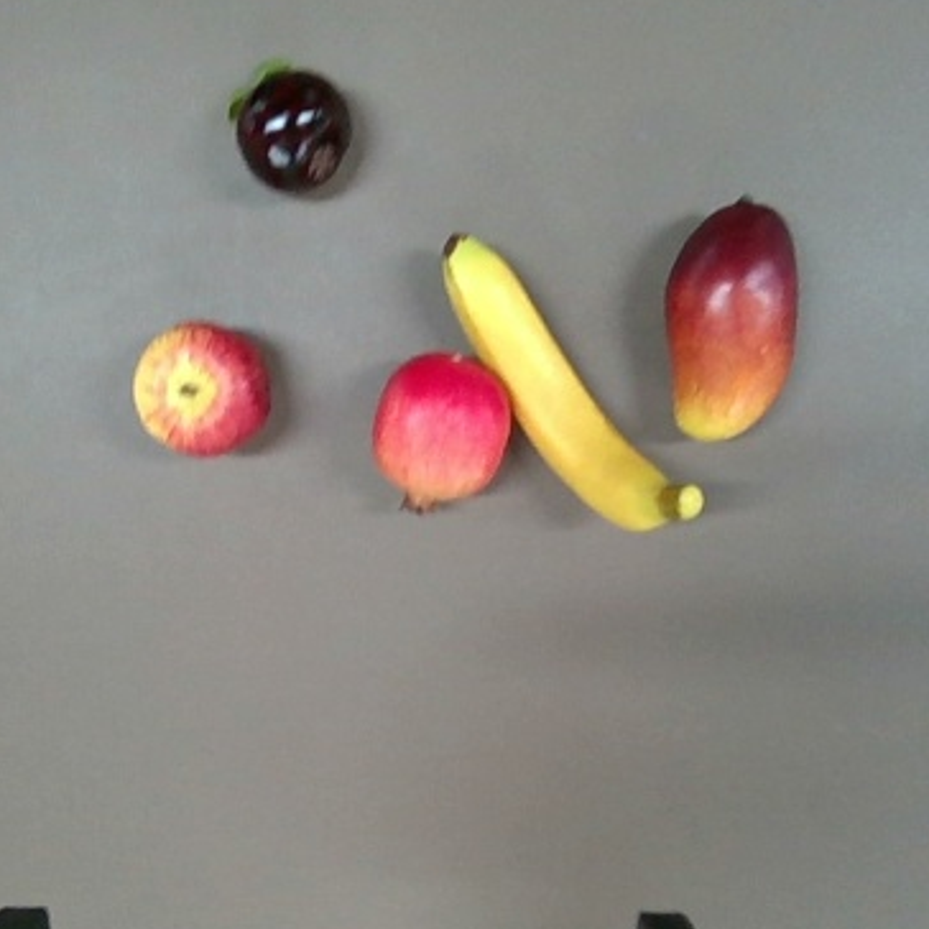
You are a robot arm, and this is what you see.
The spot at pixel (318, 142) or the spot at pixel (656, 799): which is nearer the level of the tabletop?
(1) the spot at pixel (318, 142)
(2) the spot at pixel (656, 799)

(2)

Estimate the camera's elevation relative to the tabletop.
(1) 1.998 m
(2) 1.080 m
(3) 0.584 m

(3)

